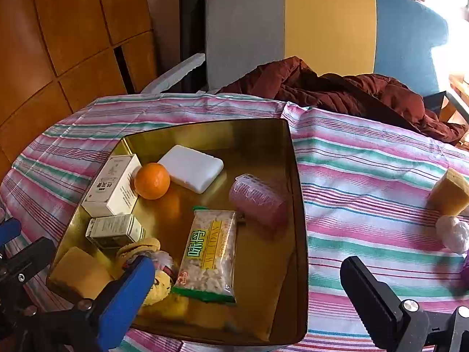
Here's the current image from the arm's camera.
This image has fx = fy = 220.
Input: Is the snack bag @ (206, 270)'s width under 2 cm?
Output: no
Input: Which is closer to where the photo was taken from, the orange @ (152, 179) or the snack bag @ (206, 270)?
Output: the snack bag
Input: What's the range from the camera to the tray?
Output: approximately 22.0 cm
